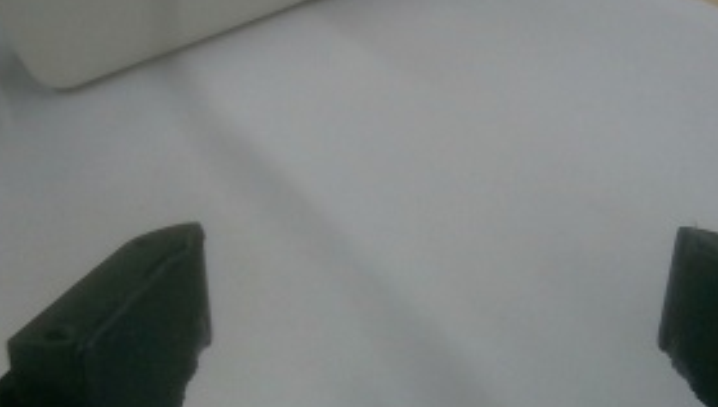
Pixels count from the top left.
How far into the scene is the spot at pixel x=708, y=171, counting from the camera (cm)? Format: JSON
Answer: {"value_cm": 24.7}
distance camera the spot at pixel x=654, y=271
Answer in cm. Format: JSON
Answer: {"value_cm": 21.5}
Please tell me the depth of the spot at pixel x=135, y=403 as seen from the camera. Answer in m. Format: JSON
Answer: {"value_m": 0.071}
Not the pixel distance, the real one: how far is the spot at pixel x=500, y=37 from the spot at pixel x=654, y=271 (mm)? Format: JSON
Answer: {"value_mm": 177}
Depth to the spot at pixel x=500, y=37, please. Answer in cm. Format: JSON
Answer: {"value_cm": 33.4}
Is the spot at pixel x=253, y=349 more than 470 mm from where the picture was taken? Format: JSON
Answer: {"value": false}
